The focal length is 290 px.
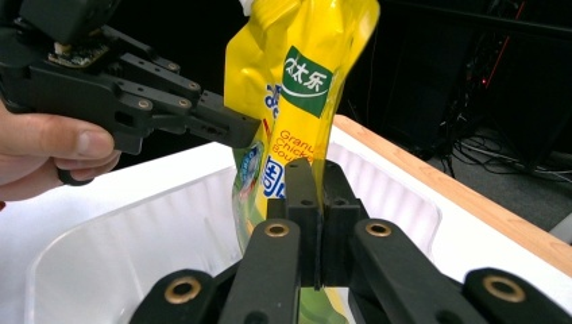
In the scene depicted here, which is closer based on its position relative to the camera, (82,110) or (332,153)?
(82,110)

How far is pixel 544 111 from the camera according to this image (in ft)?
4.318

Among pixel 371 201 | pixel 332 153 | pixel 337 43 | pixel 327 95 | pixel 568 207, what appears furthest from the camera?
pixel 568 207

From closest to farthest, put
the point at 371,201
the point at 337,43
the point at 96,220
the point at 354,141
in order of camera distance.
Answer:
the point at 337,43 < the point at 96,220 < the point at 371,201 < the point at 354,141

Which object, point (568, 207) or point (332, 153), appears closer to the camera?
point (332, 153)

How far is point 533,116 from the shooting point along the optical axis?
138.8 cm

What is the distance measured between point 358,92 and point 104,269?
136.3 cm

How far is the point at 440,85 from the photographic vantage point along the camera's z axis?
1.366 metres

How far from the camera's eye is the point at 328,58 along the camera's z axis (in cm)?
12.1

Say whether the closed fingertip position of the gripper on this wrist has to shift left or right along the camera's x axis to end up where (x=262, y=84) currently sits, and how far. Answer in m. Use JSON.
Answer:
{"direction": "left", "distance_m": 0.022}

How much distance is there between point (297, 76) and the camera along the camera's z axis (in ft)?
0.391

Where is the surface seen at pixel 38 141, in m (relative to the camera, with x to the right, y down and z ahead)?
(-0.122, -0.010, 0.144)

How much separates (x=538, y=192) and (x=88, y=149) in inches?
71.57

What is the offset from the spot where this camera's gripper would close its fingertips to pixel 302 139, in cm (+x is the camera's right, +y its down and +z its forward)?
(-0.2, -1.6, 1.0)

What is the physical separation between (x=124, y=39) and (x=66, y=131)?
7.6 cm

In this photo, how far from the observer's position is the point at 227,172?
0.237 metres

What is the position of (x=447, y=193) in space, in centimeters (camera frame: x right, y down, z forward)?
(21.2, 4.2, 38.3)

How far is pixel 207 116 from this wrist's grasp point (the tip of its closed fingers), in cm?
9.2

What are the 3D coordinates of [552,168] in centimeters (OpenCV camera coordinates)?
(134.0, 3.2, 146.1)

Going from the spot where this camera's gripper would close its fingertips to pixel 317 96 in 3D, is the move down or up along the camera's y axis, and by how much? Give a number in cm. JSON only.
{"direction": "up", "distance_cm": 3.2}

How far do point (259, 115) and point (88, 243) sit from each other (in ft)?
0.457

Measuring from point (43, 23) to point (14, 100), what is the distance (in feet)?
0.130

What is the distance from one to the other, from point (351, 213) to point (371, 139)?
0.432 metres

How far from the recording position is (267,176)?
0.144m

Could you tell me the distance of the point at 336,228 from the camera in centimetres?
8.0

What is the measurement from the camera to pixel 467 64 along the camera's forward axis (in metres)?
1.453

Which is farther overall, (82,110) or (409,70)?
(409,70)
